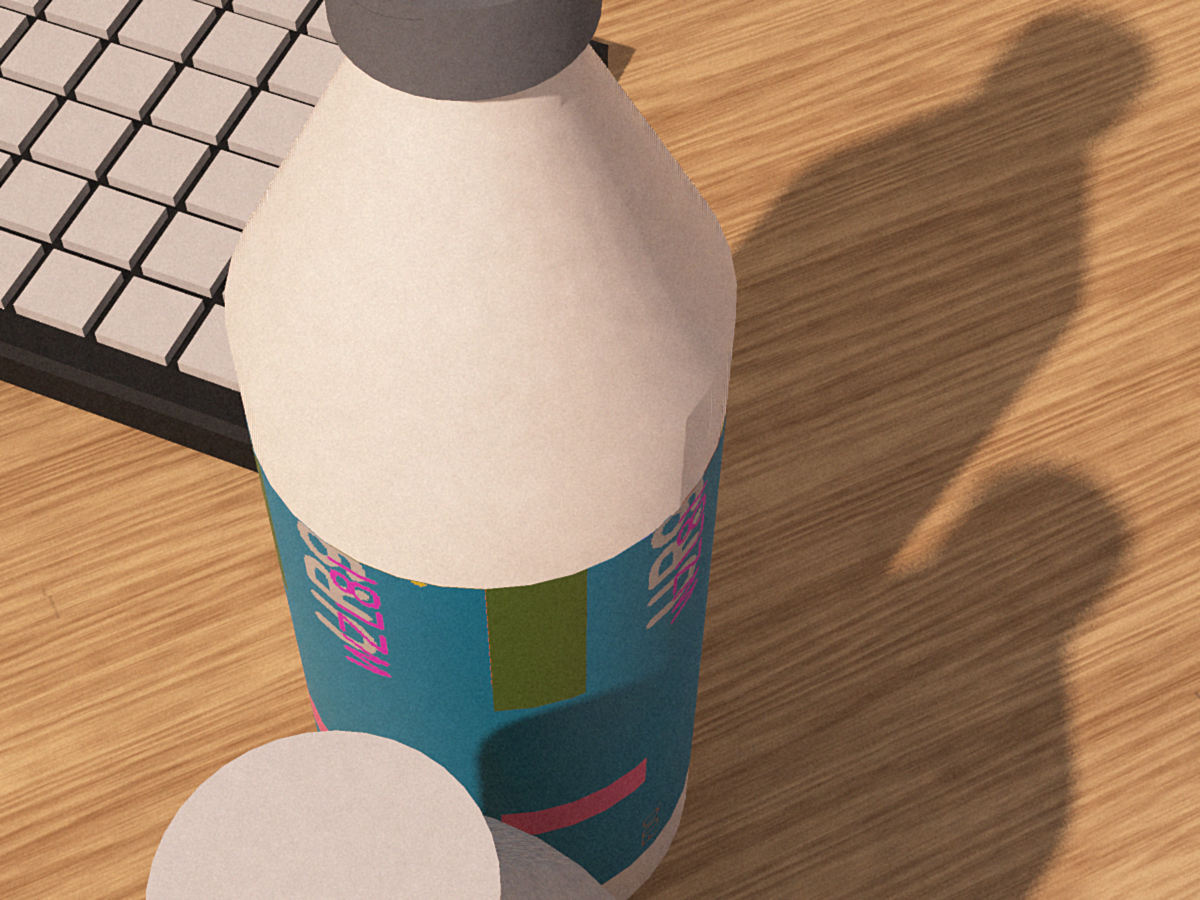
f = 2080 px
Q1. How far is pixel (x=296, y=108) from me, looking through this camera?
A: 45.6 cm
B: 23.0 cm
C: 11.6 cm
D: 5.9 cm
A1. A

Q2. Seen from the camera, which is farther off, pixel (x=642, y=485) or pixel (x=941, y=109)?
A: pixel (x=941, y=109)
B: pixel (x=642, y=485)
A2. A

Q3. How far is pixel (x=642, y=485) located from pixel (x=984, y=717)?
A: 34.0 cm
B: 73.4 cm
C: 15.7 cm
A3. C

